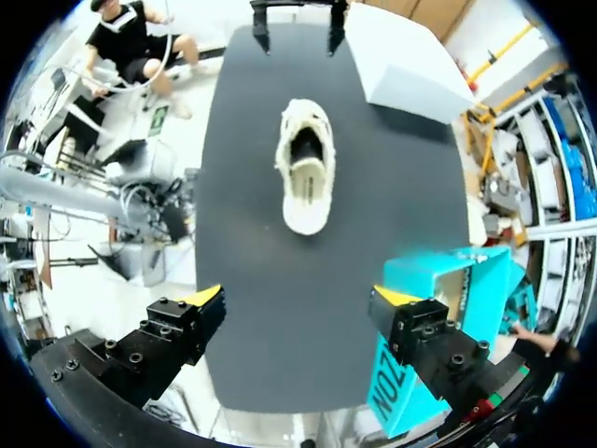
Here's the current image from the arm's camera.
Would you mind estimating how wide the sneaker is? 0.093 meters
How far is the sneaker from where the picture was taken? 0.316 meters
